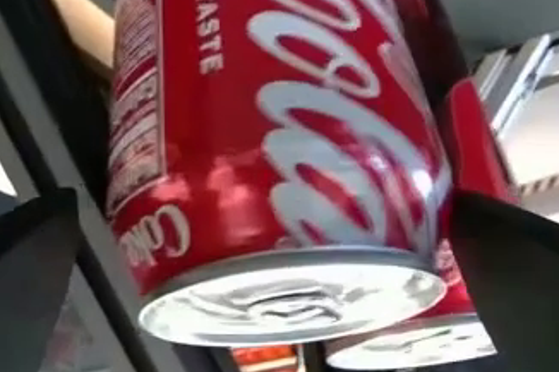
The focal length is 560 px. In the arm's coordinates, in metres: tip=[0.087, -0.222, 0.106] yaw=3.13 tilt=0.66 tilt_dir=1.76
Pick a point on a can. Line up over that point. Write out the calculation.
Can: pixel (280, 167)
Where the gripper would land: (261, 212)
Error right in the picture ≈ 0.001 m
Error up in the picture ≈ 0.023 m
Picture right, in the arm's axes = (cos(yaw), sin(yaw)) = (cos(3.13), sin(3.13)) = (-1.000, 0.012)
Picture up, in the arm's axes = (-sin(yaw), cos(yaw)) = (-0.012, -1.000)
Move = error right × picture right + error up × picture up = 0.001 × (-1.000, 0.012) + 0.023 × (-0.012, -1.000) = (-0.001, -0.023) m
Target = tip + move = (0.087, -0.222) + (-0.001, -0.023) = (0.086, -0.245) m
Length of the move = √((-0.001)² + (-0.023)²) = 0.023 m
Lined up before moving (within 0.02 m)? 0.023 ≥ 0.02, so no
